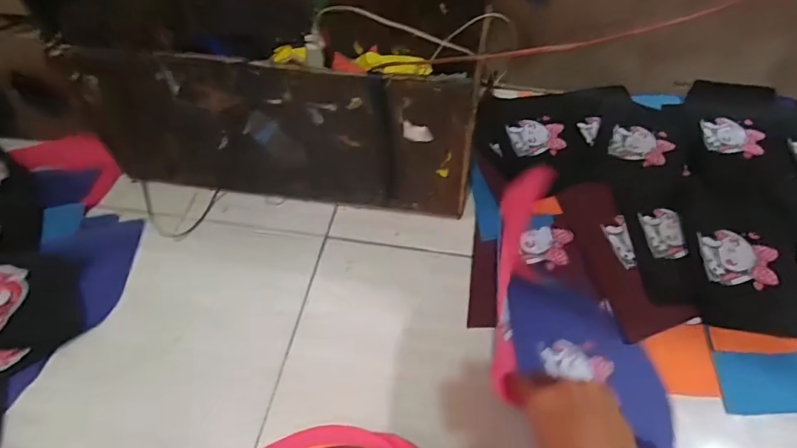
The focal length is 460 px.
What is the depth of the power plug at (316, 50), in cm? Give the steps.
Endpoints: (315, 28), (317, 68)
Physical size ≈ 5.8 cm
Apparent size = sqrt((317 - 315)^2 + (68 - 28)^2) = 40 px
Distance from the camera = focal length * physical size / apparent size = 460 * 5.8 / 40 = 66.7 cm
